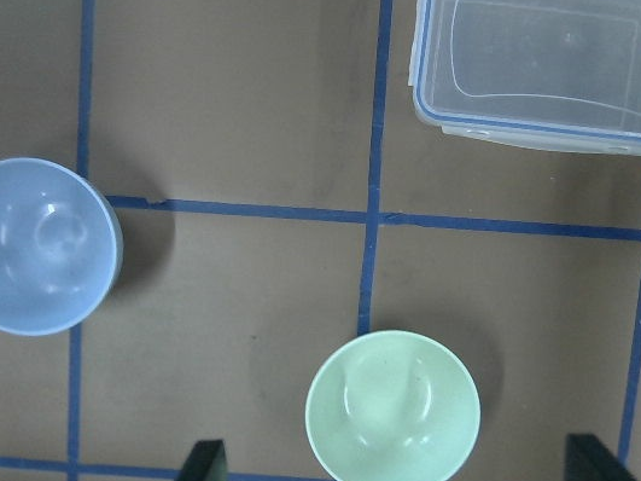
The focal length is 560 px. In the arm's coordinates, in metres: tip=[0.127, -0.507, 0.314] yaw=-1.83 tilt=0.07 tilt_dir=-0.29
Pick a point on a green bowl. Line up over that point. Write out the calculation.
Green bowl: at (391, 407)
Where the gripper would land: (365, 301)
Offset right in the image: about 0.021 m
Offset up in the image: about -0.091 m
Image right, in the arm's axes = (cos(yaw), sin(yaw)) = (cos(-1.83), sin(-1.83)) = (-0.256, -0.967)
Image up, in the arm's axes = (-sin(yaw), cos(yaw)) = (0.967, -0.256)
Move = offset right * image right + offset up * image up = 0.021 * (-0.256, -0.967) + (-0.091) * (0.967, -0.256) = (-0.093, 0.003) m
New position = tip + move = (0.127, -0.507) + (-0.093, 0.003) = (0.034, -0.504) m
Distance to move = sqrt((-0.093)^2 + 0.003^2) = 0.093 m
Lined up before the move (within 0.02 m)? 0.093 >= 0.02, so no
